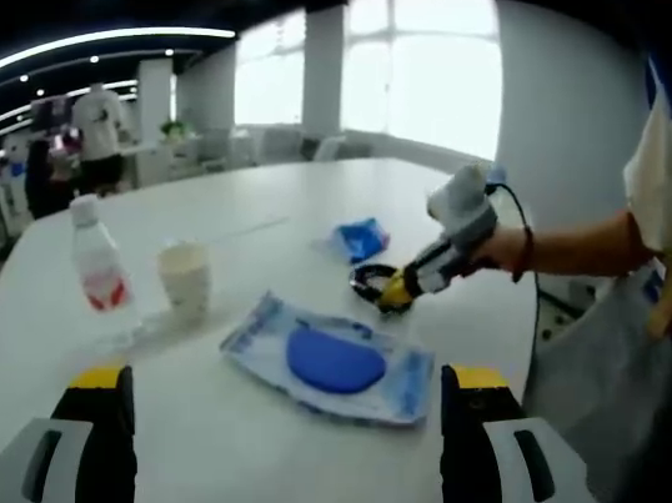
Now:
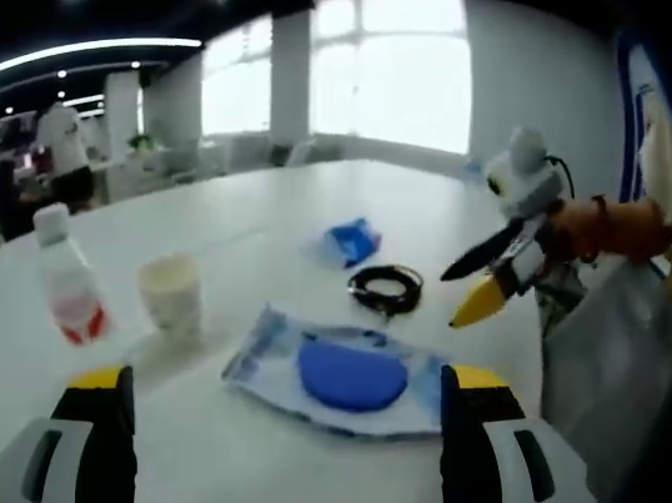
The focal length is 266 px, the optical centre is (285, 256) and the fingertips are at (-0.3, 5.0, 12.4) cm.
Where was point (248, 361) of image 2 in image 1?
[245, 338]
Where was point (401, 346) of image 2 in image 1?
[386, 340]
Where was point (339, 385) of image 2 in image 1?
[320, 368]
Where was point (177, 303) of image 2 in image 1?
[189, 284]
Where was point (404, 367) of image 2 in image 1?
[382, 359]
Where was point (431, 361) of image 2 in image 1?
[412, 357]
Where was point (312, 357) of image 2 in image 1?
[301, 341]
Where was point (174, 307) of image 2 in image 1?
[186, 287]
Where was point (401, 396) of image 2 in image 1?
[376, 384]
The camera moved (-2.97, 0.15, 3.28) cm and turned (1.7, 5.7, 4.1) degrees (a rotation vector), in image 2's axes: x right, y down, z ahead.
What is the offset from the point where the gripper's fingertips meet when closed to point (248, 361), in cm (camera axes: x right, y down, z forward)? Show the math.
In image 1: (245, 338)
Lens distortion: small
With the camera's turn undone = (245, 338) rotated by (-1.7, -5.7, -4.1) degrees = (223, 352)
Shift in x = 223 - 248 = -25 px
Pixels from centre = 223 - 285 = -62 px
Depth = (focal length * move right - pixels from centre * move ahead) / shift = (266 * (-2.97) - (-62) * 3.28) / (-25) = (-790.02 - (-203.36)) / (-25) = -586.66 / (-25) = 23.5 cm
Right of the camera ~ -3.5 cm
Down from the camera ~ 9.9 cm
Offset = (right, down, depth) - fingertips = (-3.5, 9.9, 23.5) - (-0.3, 5.0, 12.4) = (-3.2, 4.9, 11.1) cm
Between the fingers? no
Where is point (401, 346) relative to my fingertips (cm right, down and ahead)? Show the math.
In image 1: (386, 340)
Lens distortion: too large to triangulate
Estimated depth ~ 25.9 cm
Right of the camera ~ 12.7 cm
Down from the camera ~ 9.8 cm
Offset = (right, down, depth) - fingertips = (12.7, 9.8, 25.9) - (-0.3, 5.0, 12.4) = (13.0, 4.8, 13.5) cm
Between the fingers? no
